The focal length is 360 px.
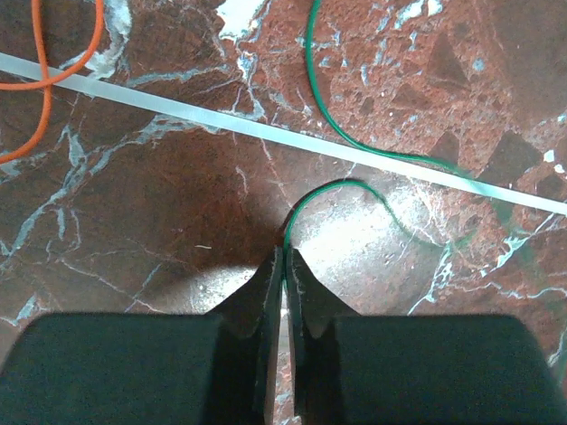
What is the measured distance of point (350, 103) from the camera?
13.5 cm

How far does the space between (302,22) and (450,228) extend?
110 millimetres

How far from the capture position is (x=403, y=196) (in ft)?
0.500

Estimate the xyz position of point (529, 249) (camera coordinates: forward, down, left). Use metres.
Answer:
(0.175, 0.018, -0.123)

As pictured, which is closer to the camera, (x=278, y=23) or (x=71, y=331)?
(x=71, y=331)

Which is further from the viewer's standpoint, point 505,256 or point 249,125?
point 505,256

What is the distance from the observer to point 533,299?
18.8cm

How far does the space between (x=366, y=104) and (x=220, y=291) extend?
0.320 feet

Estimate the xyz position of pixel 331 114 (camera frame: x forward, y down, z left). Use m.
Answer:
(0.135, -0.038, -0.018)

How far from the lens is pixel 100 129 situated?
0.123 m

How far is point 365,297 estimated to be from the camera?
16.7 cm

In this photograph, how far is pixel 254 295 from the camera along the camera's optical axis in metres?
0.094

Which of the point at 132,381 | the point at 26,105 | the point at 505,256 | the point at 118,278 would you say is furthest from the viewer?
the point at 505,256

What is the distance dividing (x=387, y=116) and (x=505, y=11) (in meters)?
0.059

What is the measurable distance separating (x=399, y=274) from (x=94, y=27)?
0.155 meters

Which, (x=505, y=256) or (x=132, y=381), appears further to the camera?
(x=505, y=256)

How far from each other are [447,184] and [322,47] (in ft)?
0.262

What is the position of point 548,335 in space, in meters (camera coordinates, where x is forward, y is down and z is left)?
(0.199, 0.070, -0.151)

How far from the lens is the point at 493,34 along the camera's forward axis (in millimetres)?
136

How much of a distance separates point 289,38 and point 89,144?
80mm

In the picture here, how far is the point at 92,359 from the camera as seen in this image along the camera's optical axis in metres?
0.032

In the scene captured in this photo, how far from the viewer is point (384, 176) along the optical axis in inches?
5.82

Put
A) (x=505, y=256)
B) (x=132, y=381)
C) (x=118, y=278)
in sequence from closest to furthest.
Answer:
(x=132, y=381) → (x=118, y=278) → (x=505, y=256)
